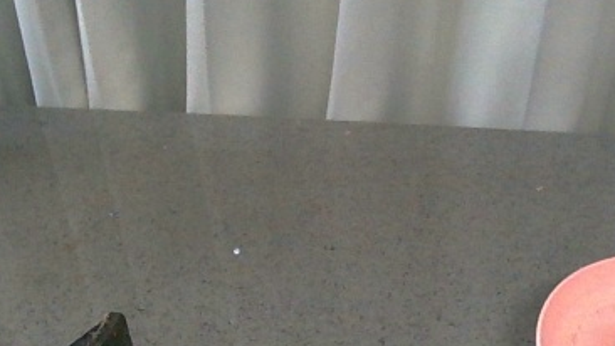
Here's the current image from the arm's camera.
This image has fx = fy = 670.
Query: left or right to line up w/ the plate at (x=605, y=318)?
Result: Going by the photo, right.
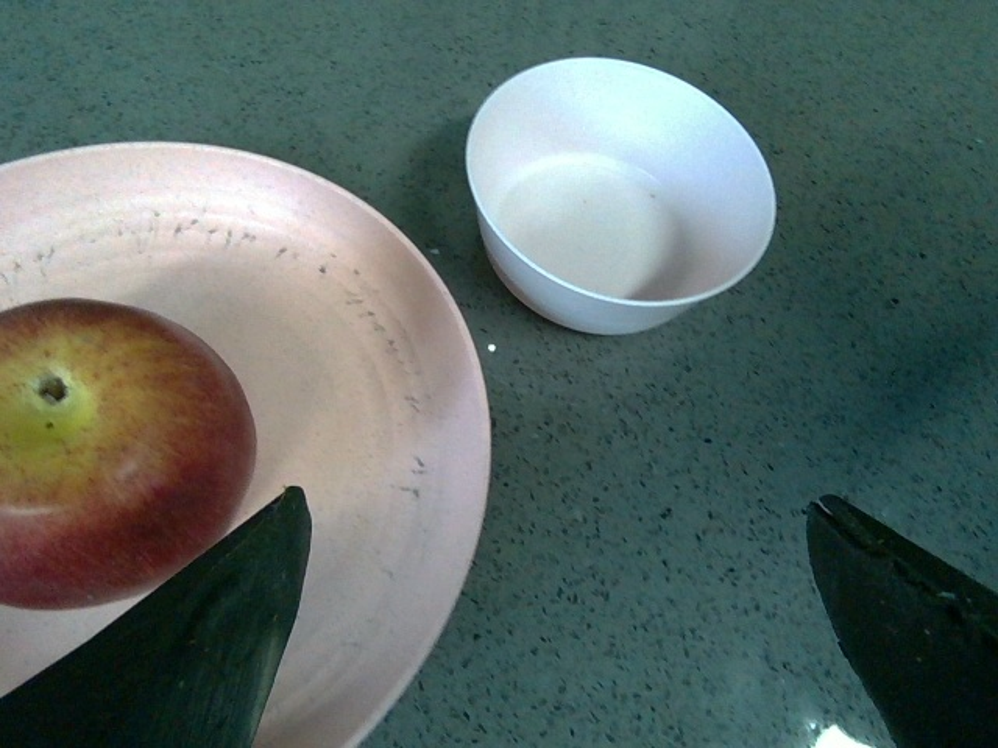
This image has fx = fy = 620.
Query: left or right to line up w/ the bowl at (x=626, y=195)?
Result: Going by the photo, right.
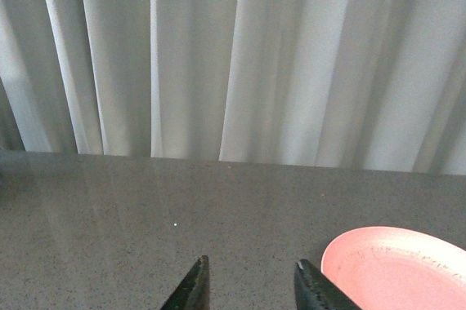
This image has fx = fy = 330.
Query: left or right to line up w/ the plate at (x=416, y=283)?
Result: Going by the photo, right.
